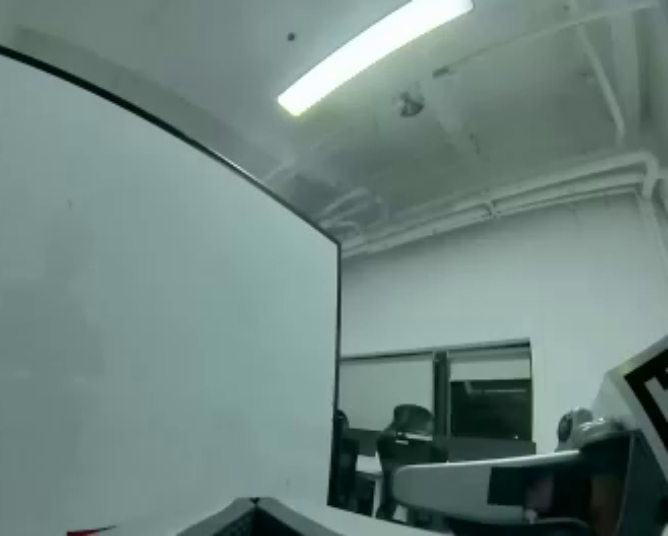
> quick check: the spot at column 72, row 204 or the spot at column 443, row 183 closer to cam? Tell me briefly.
The spot at column 72, row 204 is the nearer one.
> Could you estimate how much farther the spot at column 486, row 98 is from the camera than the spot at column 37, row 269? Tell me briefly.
Estimated 1.89 m.
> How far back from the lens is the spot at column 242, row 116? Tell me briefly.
Depth: 2.23 m.
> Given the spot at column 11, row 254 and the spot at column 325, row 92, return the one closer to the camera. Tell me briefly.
The spot at column 11, row 254 is closer to the camera.
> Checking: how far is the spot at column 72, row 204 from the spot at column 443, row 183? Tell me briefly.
That's roughly 2.88 m.
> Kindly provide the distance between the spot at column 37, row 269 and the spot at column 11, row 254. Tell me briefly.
Straight line: 0.04 m.
